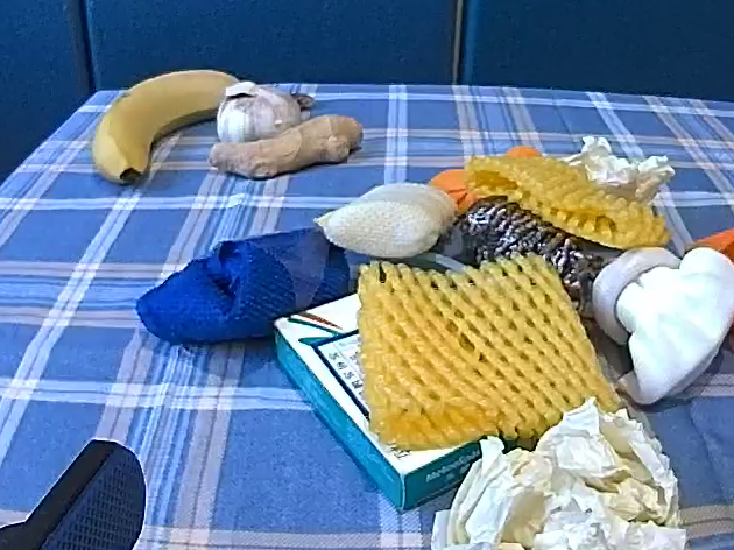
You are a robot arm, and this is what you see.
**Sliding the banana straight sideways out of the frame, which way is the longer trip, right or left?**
right

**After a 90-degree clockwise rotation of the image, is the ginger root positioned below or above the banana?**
below

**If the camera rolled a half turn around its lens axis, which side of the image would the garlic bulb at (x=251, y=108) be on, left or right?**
right

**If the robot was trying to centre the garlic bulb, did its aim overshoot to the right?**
yes

